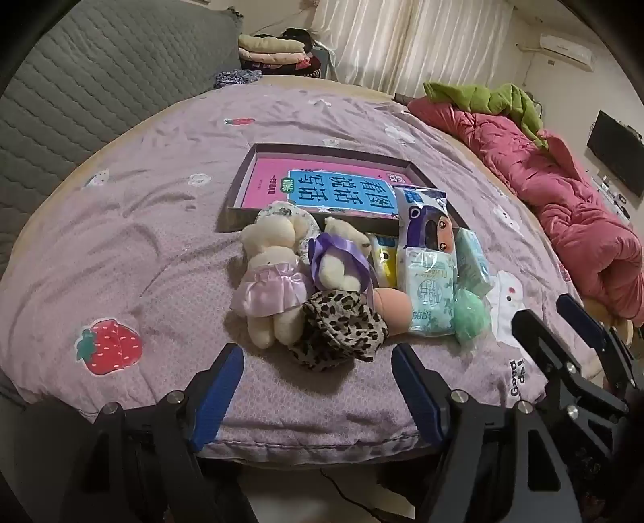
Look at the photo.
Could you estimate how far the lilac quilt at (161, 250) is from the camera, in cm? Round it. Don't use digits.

twenty-two centimetres

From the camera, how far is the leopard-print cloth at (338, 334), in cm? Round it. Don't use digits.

fifteen centimetres

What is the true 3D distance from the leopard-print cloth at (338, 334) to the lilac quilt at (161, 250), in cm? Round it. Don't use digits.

twenty centimetres

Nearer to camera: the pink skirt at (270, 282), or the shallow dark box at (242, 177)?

the pink skirt

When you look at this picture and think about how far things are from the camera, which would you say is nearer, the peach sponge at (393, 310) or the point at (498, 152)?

the peach sponge at (393, 310)

